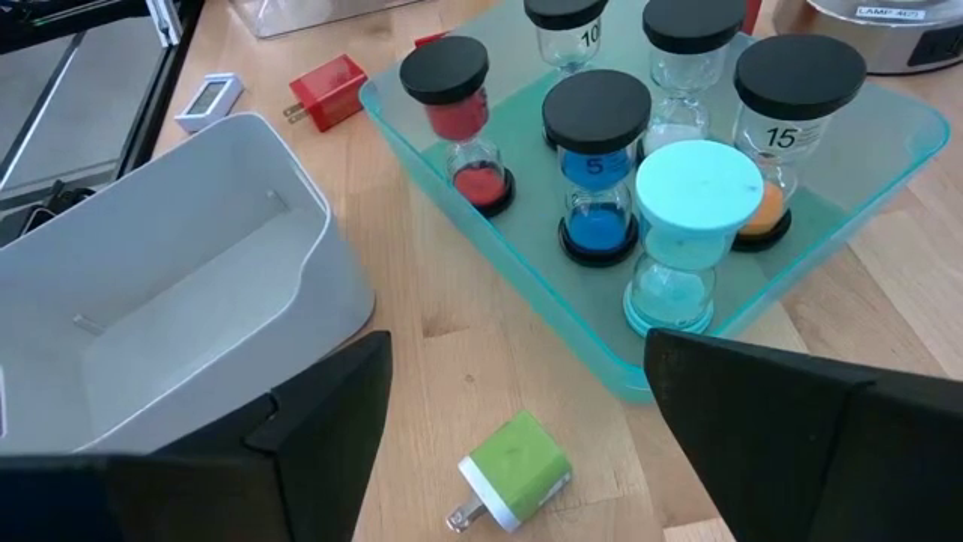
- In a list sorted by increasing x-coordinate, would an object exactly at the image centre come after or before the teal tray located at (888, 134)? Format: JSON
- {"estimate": "before"}
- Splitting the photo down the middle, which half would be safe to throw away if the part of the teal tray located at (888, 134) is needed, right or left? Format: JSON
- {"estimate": "left"}
